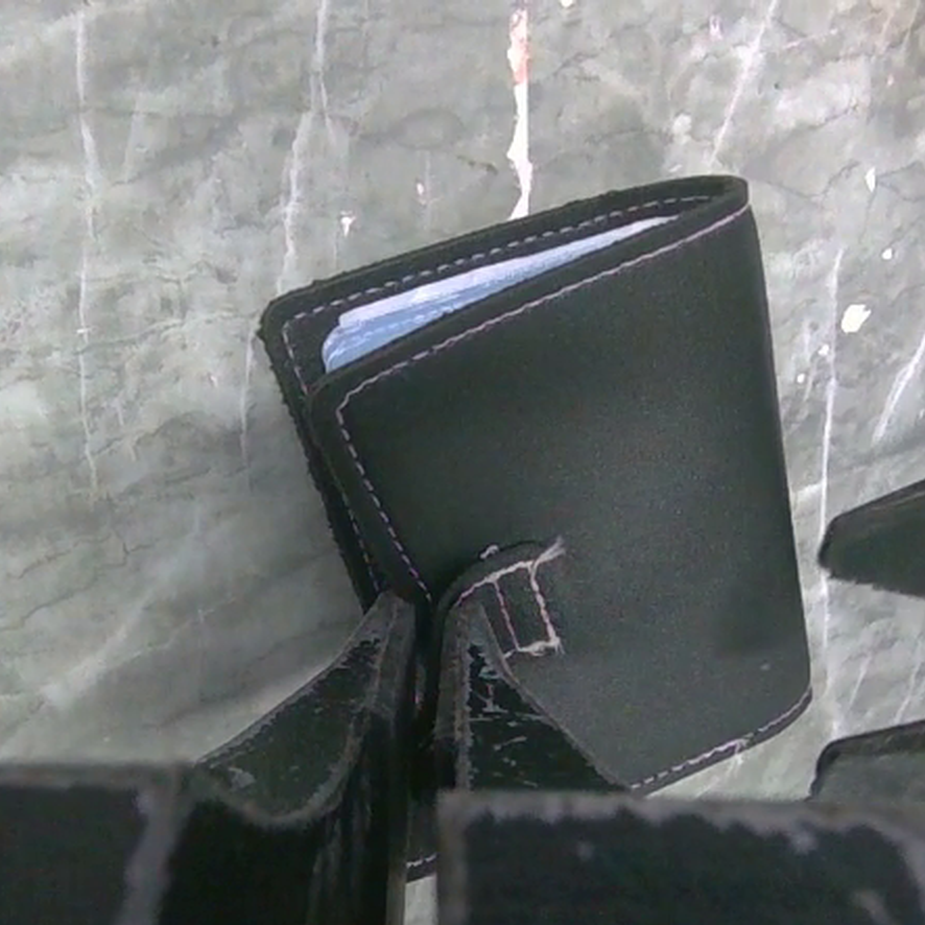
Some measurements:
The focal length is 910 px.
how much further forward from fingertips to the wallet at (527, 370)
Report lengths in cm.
Roughly 1.7cm

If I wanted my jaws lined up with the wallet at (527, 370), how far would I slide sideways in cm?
Right by 1.4cm

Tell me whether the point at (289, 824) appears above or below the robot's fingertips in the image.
Below

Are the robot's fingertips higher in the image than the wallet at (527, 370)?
No

